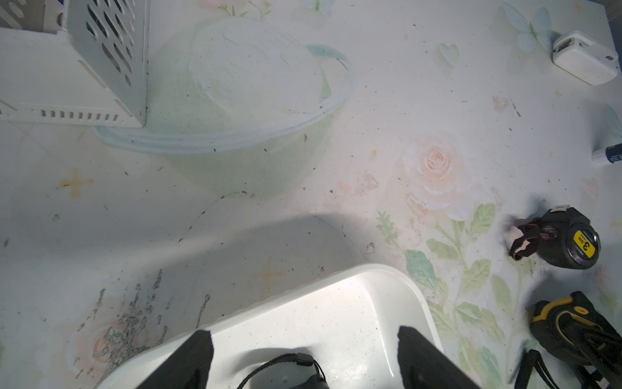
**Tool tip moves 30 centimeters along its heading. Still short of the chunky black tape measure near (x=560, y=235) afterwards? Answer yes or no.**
no

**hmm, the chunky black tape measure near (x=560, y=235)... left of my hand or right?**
right

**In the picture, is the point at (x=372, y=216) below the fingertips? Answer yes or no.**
no

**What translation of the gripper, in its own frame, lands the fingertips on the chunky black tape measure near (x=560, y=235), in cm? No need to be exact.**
right: 30 centimeters, down: 5 centimeters, forward: 15 centimeters

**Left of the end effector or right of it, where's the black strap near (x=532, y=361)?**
right

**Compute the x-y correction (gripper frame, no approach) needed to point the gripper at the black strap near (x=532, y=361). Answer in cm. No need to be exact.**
right: 28 centimeters, down: 19 centimeters

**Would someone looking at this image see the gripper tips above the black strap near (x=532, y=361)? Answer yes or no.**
yes

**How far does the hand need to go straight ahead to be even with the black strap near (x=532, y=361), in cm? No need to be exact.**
10 centimeters

